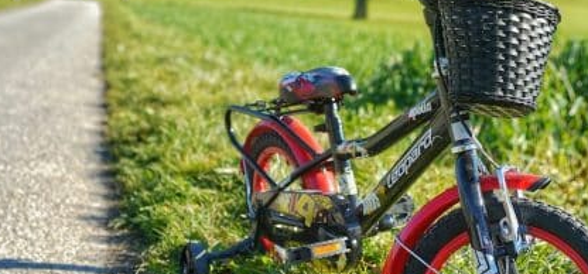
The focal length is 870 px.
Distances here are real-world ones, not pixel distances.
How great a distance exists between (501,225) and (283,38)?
15.7m

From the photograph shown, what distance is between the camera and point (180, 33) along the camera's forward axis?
1847cm

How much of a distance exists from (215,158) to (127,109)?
238 centimetres

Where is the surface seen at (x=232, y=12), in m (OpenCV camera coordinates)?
(-2.68, -5.43, 37.91)

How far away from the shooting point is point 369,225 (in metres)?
3.04

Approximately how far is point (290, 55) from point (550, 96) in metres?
7.60

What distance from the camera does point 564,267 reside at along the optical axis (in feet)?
10.5

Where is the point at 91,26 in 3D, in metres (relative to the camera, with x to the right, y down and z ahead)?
(-5.25, -2.88, 22.45)

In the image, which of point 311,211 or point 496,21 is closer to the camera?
point 496,21

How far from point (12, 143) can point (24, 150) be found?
9.4 inches

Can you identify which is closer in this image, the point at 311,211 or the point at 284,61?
the point at 311,211

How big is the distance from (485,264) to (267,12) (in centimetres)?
4157

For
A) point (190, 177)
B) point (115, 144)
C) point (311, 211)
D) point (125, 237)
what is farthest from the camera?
point (115, 144)

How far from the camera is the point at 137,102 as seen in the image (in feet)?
25.2

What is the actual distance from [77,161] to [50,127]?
1.25m

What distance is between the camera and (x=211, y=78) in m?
9.06

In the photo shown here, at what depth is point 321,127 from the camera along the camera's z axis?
10.9ft

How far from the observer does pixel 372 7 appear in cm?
5906

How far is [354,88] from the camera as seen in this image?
10.5 ft

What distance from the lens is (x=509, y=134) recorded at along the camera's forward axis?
600cm

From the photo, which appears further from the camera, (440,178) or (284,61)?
(284,61)

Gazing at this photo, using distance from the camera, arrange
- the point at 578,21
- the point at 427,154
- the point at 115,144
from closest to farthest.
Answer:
the point at 427,154 < the point at 115,144 < the point at 578,21

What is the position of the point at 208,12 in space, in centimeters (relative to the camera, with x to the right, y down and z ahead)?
(-341, -498, 3468)
